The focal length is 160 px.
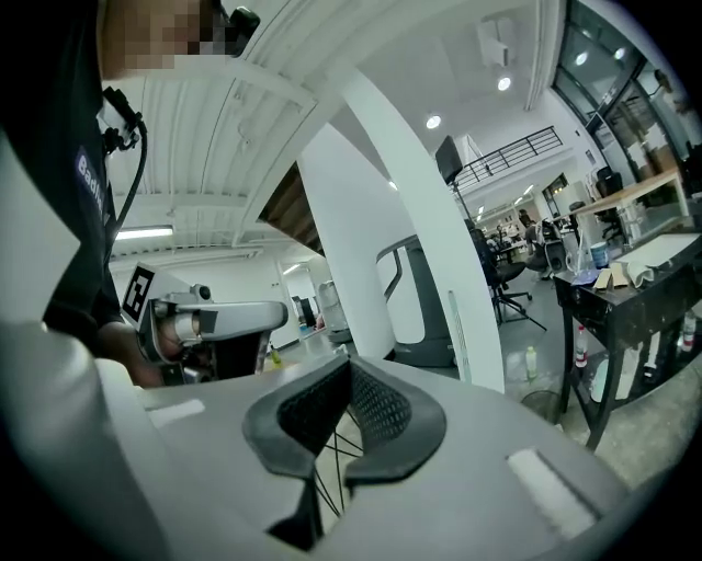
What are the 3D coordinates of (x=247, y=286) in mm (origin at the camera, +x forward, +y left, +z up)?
(3273, 2297, -317)

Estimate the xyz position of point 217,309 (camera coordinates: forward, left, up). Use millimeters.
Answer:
(112, 110, -31)

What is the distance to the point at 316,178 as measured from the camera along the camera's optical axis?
153.6cm

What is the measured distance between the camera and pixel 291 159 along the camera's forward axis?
151.1cm

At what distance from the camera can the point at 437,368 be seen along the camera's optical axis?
108.7cm

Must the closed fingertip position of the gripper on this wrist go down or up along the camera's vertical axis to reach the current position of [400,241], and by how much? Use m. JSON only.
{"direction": "up", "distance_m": 0.290}

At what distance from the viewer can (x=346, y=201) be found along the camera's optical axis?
1804mm

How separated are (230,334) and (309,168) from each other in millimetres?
1816

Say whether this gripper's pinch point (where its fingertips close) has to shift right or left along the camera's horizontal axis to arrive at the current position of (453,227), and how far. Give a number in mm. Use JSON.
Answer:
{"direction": "right", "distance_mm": 423}

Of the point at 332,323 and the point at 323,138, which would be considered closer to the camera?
the point at 323,138

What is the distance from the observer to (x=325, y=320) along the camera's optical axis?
286.6 cm

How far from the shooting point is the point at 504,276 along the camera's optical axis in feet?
4.26

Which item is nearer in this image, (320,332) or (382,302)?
(382,302)

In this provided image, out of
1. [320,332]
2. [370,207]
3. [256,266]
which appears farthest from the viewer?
[320,332]

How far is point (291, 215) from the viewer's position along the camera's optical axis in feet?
8.38

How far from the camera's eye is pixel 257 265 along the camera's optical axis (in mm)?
3539

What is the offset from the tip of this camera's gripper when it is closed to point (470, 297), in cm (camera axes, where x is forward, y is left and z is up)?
(49.1, -49.7, -5.3)

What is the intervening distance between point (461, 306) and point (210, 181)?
2686 millimetres

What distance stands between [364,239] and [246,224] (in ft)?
6.35

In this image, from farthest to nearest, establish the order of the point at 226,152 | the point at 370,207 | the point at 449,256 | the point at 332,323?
1. the point at 332,323
2. the point at 370,207
3. the point at 226,152
4. the point at 449,256

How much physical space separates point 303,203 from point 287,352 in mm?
2816

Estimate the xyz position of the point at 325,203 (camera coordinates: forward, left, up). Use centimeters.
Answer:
(151.6, 25.7, 66.6)

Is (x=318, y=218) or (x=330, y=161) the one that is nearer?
(x=318, y=218)

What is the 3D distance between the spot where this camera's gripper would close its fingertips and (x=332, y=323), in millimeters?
2749

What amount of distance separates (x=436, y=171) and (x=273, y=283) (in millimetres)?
3892

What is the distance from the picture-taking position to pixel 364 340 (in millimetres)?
1345

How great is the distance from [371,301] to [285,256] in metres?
3.27
